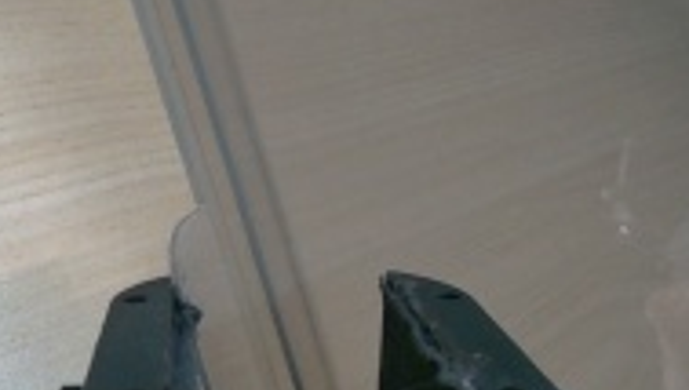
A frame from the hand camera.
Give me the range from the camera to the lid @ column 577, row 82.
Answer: 26.1 cm
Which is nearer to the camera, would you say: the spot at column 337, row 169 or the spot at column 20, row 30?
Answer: the spot at column 20, row 30
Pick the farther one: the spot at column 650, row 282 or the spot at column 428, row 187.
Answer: the spot at column 650, row 282
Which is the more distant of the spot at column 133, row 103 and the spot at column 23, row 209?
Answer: the spot at column 133, row 103
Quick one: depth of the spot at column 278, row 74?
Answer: 17.8 cm
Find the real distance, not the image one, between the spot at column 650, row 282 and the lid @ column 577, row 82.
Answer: 6.6 cm
